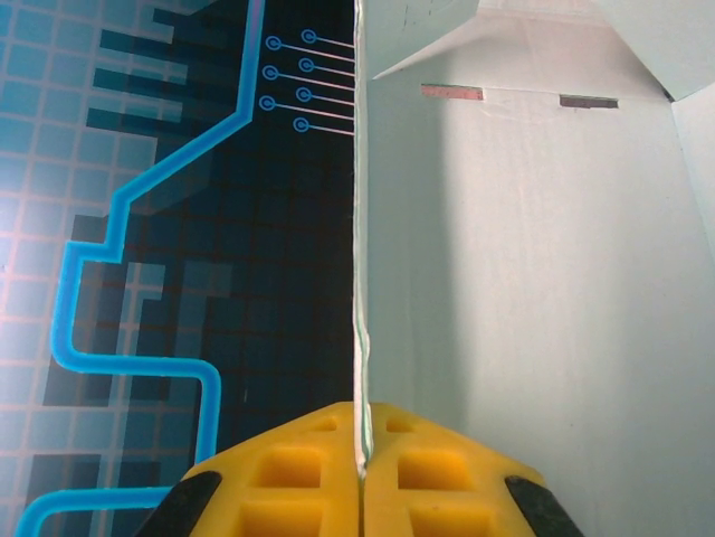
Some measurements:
Would you say pixel (348,96) is behind pixel (294,450), depth-wise, from the camera's view?
[a] No
[b] Yes
[b]
How far is pixel (93,328) away from pixel (85,110)?
[a] 12.1cm
[b] 21.5cm
[c] 3.9cm
[d] 6.8cm
[b]
Compute the depth of pixel (9,380) in camera coordinates.
[a] 77.1cm
[b] 110.1cm
[c] 53.9cm
[d] 37.8cm
[d]
